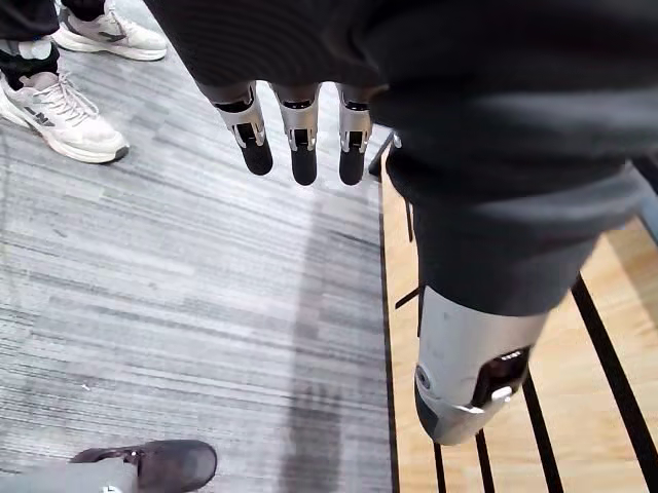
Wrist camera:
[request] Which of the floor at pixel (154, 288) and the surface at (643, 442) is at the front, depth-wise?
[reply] The surface at (643, 442).
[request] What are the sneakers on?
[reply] The sneakers are on the floor.
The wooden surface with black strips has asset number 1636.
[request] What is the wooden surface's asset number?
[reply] 1636
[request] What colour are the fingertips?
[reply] Black.
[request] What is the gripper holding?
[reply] Nothing.
